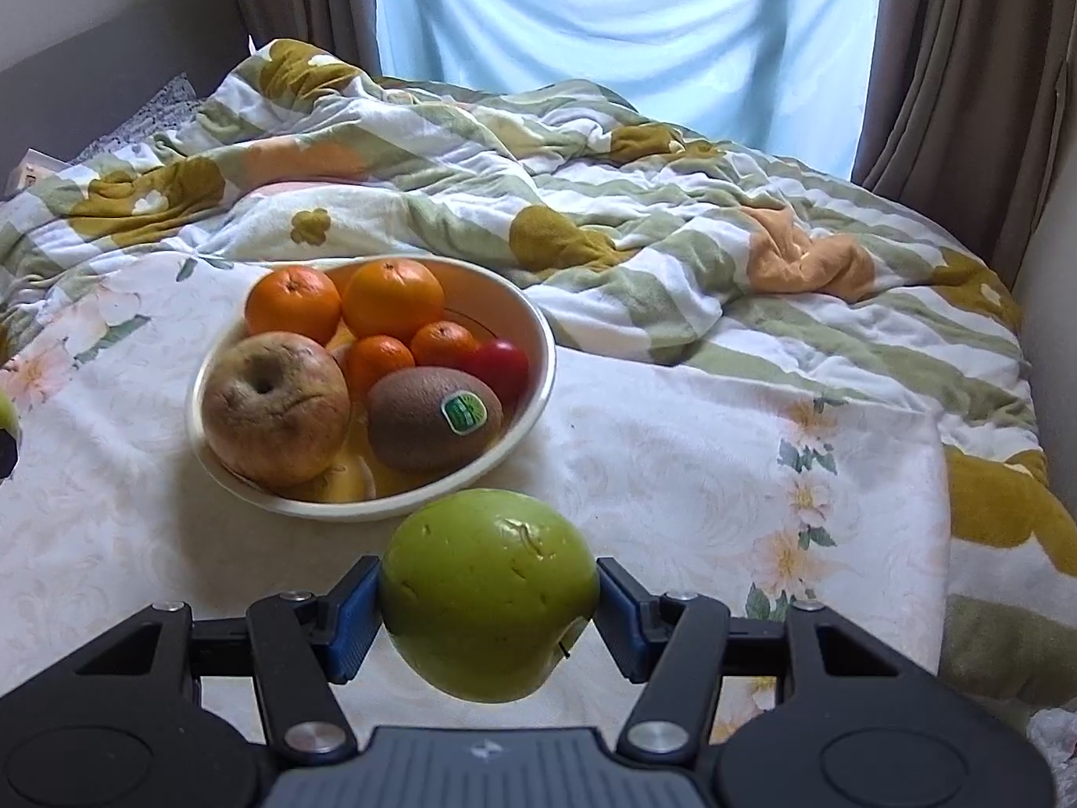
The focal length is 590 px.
### To narrow the gap between the small red fruit near column 500, row 369 and the large brownish apple near column 277, row 408 by nudging only the large brownish apple near column 277, row 408, which side of the large brownish apple near column 277, row 408 do you touch, right or left, in the camera's view?
left

### If you reflected this image in a mirror held along its bottom edge, would the reflection show the small red fruit near column 500, row 369 to the right or left of the large brownish apple near column 277, row 408?
right

### At a constant speed, which of the kiwi or the green apple near column 488, row 593 would the camera reach later if heading straight for it?
the kiwi

